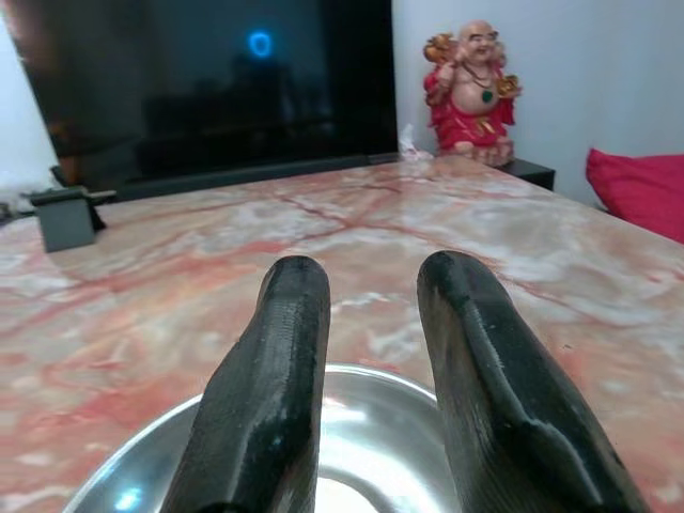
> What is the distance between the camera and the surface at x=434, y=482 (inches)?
7.9
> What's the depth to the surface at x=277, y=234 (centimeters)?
56.3
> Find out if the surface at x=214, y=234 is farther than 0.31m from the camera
Yes
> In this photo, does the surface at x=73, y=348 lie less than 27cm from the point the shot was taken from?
No
